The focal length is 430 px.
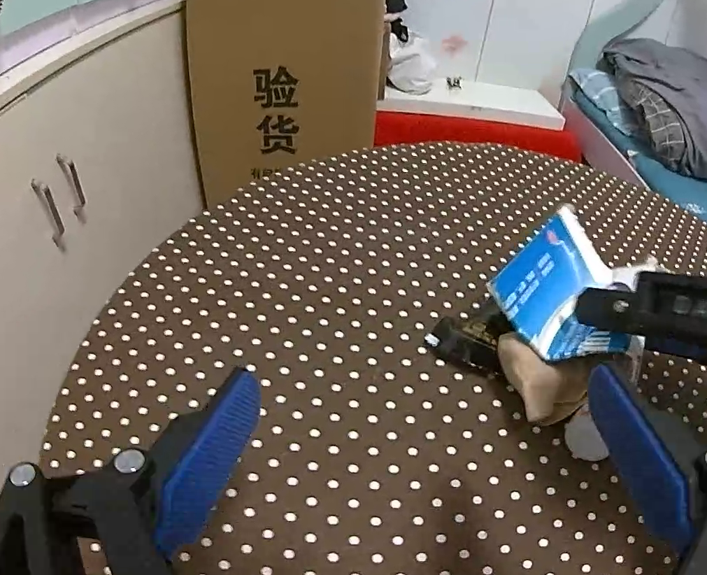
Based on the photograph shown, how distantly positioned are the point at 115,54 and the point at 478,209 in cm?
68.8

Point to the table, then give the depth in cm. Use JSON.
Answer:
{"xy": [315, 274], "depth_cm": 25.8}

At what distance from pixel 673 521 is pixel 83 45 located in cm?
77.9

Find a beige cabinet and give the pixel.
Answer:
(0, 218)

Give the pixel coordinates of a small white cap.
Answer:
[587,438]

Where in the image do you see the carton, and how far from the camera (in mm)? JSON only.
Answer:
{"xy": [549, 288], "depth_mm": 189}

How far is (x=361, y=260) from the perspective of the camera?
0.268 m

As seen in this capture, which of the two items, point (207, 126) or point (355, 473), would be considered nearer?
point (355, 473)

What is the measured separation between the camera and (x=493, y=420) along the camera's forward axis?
0.625ft

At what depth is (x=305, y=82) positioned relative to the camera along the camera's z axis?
884 millimetres

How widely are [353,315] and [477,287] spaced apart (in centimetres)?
7.8

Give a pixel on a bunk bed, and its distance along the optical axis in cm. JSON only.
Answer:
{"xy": [650, 5], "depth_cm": 112.4}

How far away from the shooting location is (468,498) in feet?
0.537

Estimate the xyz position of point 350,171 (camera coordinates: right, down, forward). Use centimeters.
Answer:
(-0.3, -9.3, 34.1)

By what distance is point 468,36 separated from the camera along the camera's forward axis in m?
1.379

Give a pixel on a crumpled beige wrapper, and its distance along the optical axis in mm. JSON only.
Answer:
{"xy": [542, 386], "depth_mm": 176}

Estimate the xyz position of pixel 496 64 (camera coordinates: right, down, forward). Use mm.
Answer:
(537, -867, 1444)

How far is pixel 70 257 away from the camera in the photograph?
0.580 m

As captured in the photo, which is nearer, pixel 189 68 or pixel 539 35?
pixel 189 68

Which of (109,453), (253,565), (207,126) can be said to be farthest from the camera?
(207,126)

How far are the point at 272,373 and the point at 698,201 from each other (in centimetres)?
122.3

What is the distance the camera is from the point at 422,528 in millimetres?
155

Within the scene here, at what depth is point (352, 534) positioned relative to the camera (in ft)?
0.503
